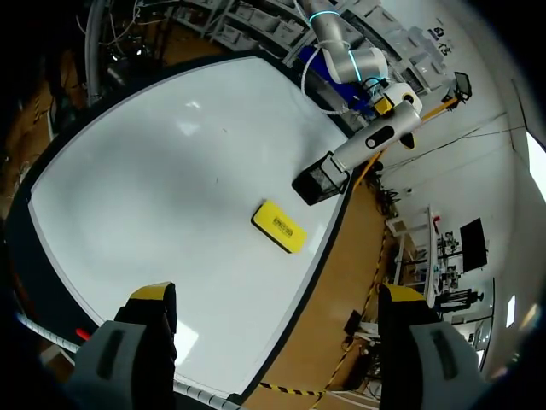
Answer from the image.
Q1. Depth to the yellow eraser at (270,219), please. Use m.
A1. 0.329 meters

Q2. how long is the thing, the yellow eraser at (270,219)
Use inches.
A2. 4.4 inches

